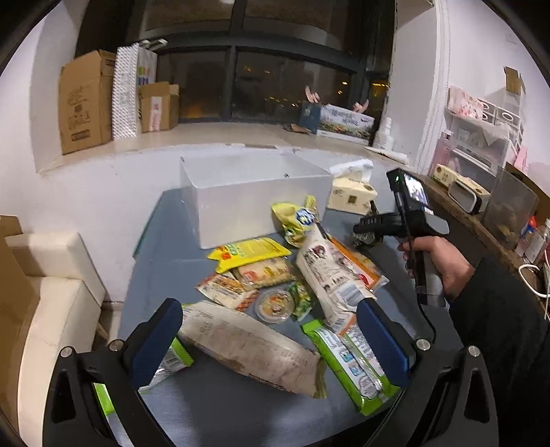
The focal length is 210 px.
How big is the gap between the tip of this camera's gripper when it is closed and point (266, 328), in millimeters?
101

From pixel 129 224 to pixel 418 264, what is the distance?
2.481ft

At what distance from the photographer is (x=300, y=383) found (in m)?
0.163

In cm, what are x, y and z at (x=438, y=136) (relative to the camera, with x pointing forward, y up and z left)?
(61.3, 43.5, -71.4)

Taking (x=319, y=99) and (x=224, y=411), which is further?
(x=319, y=99)

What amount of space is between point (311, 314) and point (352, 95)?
4.019ft

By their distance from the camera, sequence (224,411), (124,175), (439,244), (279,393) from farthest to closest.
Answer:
1. (124,175)
2. (439,244)
3. (279,393)
4. (224,411)

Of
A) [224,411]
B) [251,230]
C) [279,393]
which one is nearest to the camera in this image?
[224,411]

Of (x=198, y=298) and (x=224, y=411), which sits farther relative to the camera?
(x=198, y=298)

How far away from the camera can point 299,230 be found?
37.5 centimetres

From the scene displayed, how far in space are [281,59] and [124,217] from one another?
1.025m

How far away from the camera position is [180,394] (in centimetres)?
17.0

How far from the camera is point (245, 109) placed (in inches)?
37.19

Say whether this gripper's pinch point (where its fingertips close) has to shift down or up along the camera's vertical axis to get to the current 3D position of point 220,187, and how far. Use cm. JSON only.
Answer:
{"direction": "up", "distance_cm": 11.3}

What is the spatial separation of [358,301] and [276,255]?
0.161 m

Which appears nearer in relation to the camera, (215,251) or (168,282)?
(168,282)

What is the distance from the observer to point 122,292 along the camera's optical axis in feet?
2.466

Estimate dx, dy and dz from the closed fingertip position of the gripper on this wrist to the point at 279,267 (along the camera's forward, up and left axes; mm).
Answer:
(179, -8, -13)

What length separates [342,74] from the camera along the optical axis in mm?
886

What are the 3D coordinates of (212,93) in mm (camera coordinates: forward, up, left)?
(846, 724, 295)

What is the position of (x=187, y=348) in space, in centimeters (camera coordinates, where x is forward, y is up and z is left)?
(21.8, -13.5, 10.2)

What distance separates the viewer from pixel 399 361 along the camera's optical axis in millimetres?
61

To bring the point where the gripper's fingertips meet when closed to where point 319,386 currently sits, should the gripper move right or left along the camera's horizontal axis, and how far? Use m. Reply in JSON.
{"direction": "right", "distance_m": 0.045}

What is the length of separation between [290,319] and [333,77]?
123.0 centimetres

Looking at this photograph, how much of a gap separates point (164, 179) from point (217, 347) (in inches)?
19.77

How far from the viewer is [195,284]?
11.87 inches

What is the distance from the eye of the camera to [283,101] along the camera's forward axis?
0.948m
